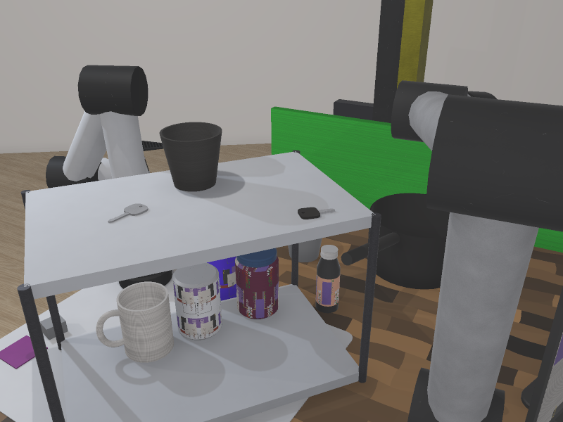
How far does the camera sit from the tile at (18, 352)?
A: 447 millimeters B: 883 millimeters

B

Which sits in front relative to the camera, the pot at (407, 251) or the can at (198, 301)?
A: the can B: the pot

A

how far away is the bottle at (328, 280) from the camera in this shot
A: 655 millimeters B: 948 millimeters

B

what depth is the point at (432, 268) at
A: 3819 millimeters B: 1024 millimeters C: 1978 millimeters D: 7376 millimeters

B

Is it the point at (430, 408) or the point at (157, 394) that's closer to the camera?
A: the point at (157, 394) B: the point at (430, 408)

B

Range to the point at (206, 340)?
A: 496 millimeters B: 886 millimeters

B

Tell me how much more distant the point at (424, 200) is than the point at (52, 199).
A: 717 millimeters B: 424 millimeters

B

